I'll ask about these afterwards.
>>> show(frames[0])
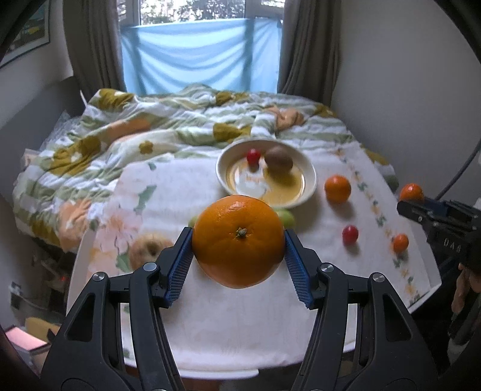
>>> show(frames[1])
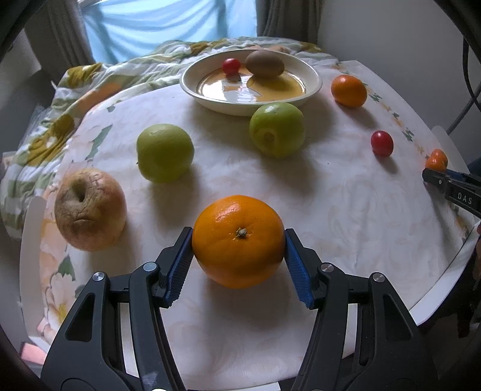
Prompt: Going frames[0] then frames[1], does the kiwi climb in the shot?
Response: Yes.

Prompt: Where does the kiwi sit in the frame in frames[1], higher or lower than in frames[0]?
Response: Higher.

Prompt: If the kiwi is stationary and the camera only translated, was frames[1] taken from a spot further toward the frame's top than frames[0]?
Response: No.

